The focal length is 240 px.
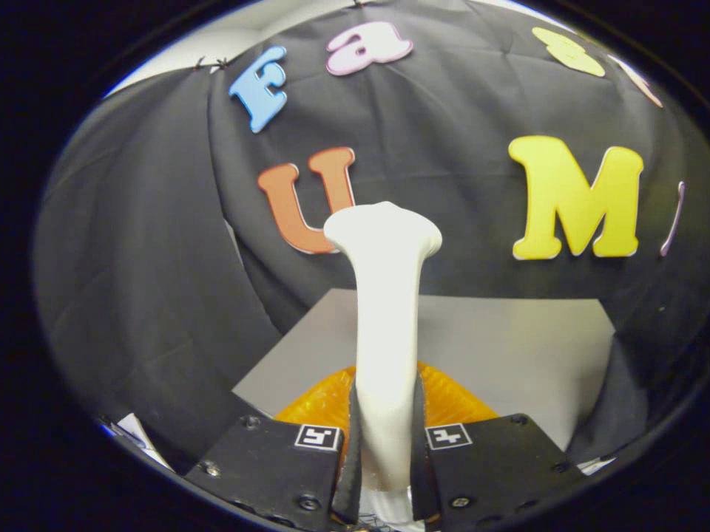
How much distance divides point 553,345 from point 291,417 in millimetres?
327

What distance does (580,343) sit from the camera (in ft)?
0.653

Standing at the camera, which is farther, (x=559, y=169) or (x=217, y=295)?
(x=217, y=295)

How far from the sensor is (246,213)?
630mm

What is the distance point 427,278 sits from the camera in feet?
1.866

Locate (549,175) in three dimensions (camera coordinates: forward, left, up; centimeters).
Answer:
(31.5, -37.0, 21.2)

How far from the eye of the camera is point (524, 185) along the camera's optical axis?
366mm

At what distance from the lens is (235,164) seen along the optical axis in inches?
22.41

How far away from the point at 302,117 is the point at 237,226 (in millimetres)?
399

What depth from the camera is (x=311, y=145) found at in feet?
1.622

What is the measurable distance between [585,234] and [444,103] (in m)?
0.443

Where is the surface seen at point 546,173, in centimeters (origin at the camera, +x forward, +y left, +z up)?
(31.6, -36.3, 21.6)

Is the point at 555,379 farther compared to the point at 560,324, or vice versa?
the point at 560,324

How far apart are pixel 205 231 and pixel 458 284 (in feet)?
2.383

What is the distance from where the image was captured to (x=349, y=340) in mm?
323

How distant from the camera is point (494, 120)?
326 millimetres

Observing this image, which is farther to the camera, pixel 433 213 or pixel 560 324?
pixel 433 213

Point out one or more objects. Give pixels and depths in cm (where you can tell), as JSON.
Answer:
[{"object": "grey worktop", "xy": [530, 346], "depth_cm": 22.9}, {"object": "garment steamer", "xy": [386, 310]}]
